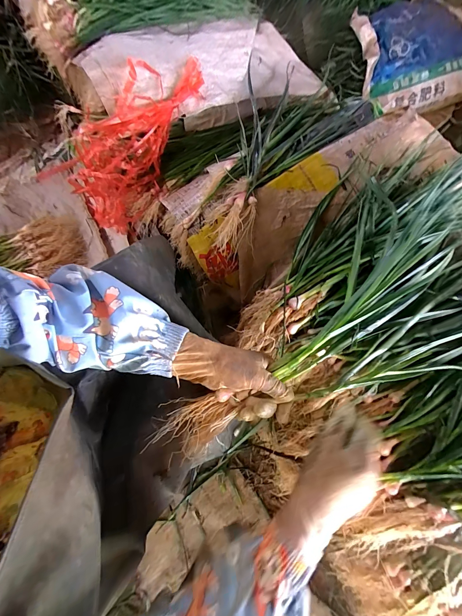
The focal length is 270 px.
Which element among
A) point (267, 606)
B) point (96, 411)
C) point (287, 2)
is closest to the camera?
point (267, 606)

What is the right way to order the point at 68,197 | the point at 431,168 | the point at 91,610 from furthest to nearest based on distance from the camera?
the point at 68,197
the point at 431,168
the point at 91,610

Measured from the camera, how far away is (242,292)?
517 mm

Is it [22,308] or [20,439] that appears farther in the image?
[22,308]

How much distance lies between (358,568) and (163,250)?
1.977 feet

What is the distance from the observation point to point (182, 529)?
62.9 cm

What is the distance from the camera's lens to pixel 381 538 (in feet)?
1.27

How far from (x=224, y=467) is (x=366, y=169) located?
71.2 cm

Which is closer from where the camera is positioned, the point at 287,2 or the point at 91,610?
the point at 91,610

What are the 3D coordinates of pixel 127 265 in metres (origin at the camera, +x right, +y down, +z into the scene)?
(-0.137, -0.056, 0.354)

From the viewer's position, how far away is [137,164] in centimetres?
67.9

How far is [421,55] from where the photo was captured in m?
0.82

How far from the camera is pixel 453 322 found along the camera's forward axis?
1.325 feet

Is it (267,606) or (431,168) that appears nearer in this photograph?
(267,606)

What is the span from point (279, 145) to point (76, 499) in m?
0.65

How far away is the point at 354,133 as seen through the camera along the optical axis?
55.3cm

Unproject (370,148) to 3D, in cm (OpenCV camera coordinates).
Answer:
(27.3, -31.1, 52.3)

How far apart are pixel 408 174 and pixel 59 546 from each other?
2.224 ft

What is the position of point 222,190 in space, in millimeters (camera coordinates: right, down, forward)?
(-18, -243, 551)

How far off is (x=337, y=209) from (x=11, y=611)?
0.58 m

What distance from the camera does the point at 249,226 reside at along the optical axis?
0.52 m

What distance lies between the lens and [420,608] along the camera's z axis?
1.269 ft

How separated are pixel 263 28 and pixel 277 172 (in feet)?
1.79
